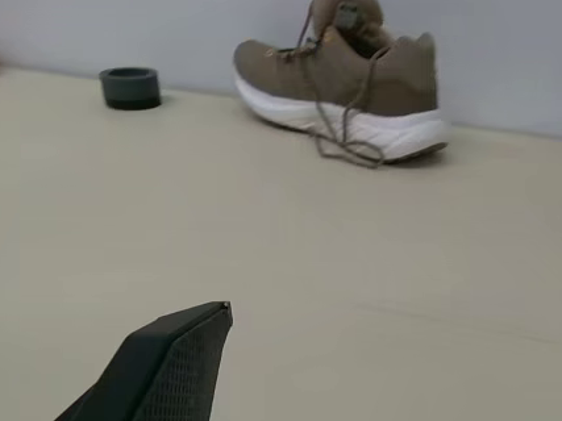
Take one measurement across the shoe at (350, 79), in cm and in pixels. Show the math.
Physical span ≈ 12.6 cm
Edge pixels: (314, 139), (382, 29)
Apparent span = √((382 − 314)² + (139 − 29)²) = 129 px
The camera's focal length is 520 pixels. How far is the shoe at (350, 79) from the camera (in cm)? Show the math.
Distance = focal length × physical span / apparent span = 520 × 12.6 / 129 = 50.8 cm
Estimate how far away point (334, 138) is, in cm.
50.5
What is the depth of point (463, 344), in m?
0.27
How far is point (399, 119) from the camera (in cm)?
47.1
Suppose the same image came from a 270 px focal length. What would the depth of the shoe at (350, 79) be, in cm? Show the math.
Distance = focal length × physical span / apparent span = 270 × 12.6 / 129 = 26.4 cm
